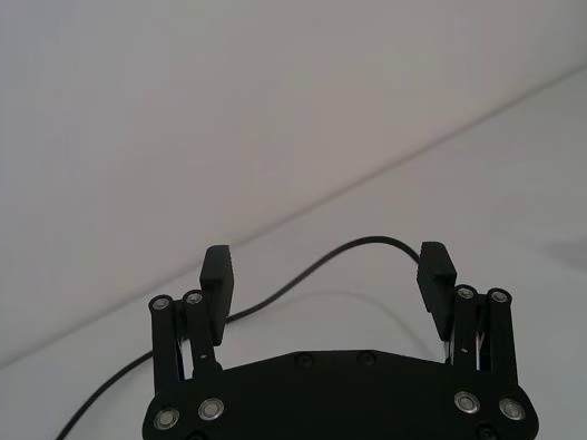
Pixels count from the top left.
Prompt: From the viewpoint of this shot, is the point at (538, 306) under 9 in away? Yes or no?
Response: No.

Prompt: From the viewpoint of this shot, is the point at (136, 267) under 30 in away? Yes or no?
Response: Yes.

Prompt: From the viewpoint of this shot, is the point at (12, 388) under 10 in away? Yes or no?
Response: No.

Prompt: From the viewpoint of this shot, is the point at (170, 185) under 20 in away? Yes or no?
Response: Yes.

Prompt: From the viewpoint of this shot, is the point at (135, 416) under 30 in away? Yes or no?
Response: Yes.

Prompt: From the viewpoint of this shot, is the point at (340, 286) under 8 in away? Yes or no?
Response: No.

